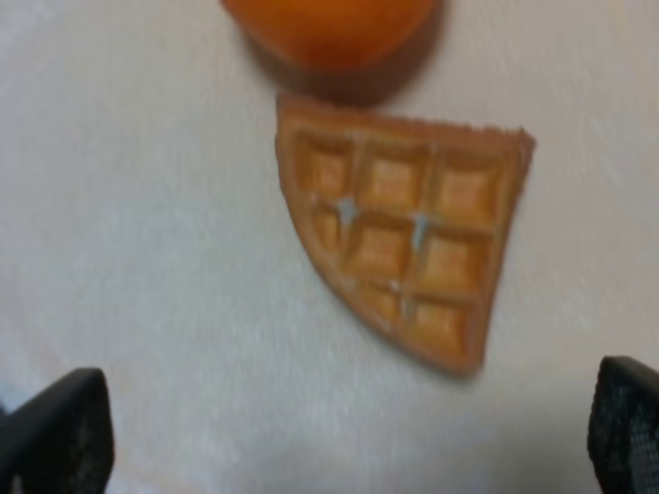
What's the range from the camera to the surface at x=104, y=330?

It's about 0.249 m away.

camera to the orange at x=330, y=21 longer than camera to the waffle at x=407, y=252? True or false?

false

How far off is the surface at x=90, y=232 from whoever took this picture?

Somewhere near 0.242 m.

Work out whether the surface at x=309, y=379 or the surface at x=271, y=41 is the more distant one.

The surface at x=309, y=379 is farther.

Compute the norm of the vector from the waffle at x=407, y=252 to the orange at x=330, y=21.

Around 0.072 m.

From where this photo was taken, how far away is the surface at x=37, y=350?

0.254 m.

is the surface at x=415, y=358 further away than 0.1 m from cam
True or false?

true

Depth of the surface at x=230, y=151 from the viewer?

Somewhere near 0.229 m.

